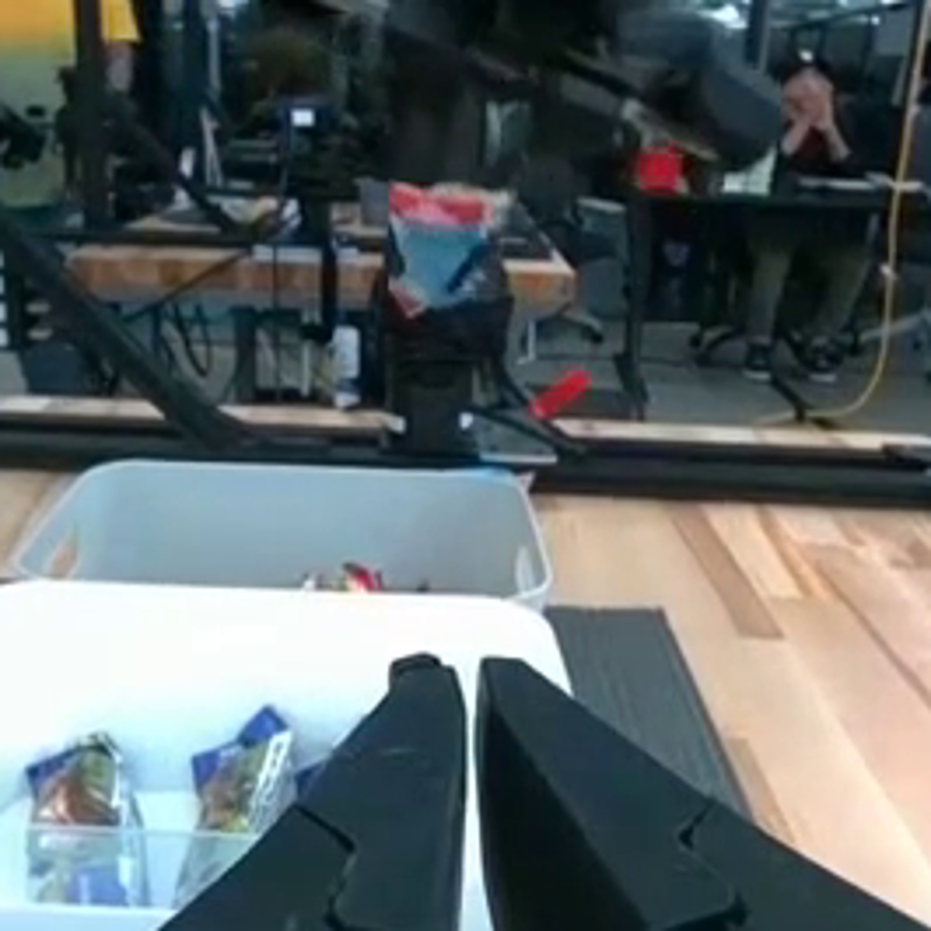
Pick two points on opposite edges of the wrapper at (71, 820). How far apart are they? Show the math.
True span ≈ 3.5 cm
Edge pixels: (33, 820), (138, 820)
Apparent span = 138 − 33 = 105 px
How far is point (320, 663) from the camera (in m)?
0.392
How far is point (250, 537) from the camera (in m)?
0.524
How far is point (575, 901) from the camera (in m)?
0.074
